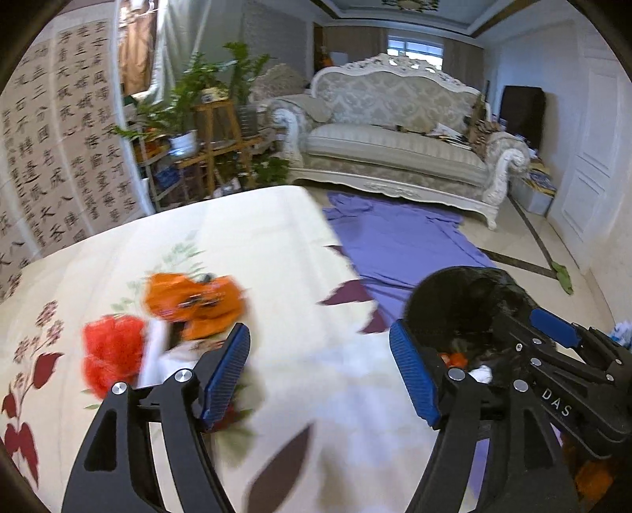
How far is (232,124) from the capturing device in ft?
3.660

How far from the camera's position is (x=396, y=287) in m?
1.042

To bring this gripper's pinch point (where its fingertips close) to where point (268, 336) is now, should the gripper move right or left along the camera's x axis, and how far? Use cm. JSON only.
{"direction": "left", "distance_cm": 4.0}

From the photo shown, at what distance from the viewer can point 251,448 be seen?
0.120 meters

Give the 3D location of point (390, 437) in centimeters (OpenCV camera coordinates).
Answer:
(4.7, 11.3, 12.5)

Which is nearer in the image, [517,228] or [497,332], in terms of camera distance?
[497,332]

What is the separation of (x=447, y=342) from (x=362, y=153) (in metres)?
1.350

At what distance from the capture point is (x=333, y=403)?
14.7 centimetres

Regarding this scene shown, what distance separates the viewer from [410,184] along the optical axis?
1475mm

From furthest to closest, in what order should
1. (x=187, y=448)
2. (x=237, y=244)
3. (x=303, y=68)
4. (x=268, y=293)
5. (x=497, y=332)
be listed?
(x=303, y=68)
(x=237, y=244)
(x=268, y=293)
(x=497, y=332)
(x=187, y=448)

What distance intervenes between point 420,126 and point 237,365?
85.12 inches

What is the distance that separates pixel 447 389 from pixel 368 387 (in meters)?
0.096

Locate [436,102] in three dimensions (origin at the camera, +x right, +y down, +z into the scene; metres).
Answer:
(0.986, -1.376, 1.519)

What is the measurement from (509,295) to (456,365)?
157 millimetres

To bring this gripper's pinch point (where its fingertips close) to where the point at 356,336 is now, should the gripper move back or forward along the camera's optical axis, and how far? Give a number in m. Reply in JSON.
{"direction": "forward", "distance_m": 0.055}

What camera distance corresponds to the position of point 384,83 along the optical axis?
159.9 cm

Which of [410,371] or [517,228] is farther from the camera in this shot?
[517,228]

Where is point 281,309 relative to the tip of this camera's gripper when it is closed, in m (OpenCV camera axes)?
(-0.033, 0.003, 0.077)

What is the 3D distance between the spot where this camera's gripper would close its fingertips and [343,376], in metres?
0.057

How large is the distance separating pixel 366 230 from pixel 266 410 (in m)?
1.290

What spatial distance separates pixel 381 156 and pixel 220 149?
0.973m

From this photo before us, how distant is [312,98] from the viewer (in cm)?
177.3

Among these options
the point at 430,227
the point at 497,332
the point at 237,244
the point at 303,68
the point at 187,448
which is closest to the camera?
the point at 187,448

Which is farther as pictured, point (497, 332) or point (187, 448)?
point (497, 332)

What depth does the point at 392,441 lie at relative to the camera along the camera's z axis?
12.3 centimetres

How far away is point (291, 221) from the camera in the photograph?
1.020ft

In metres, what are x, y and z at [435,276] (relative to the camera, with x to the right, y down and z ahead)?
(0.172, 0.017, 0.331)
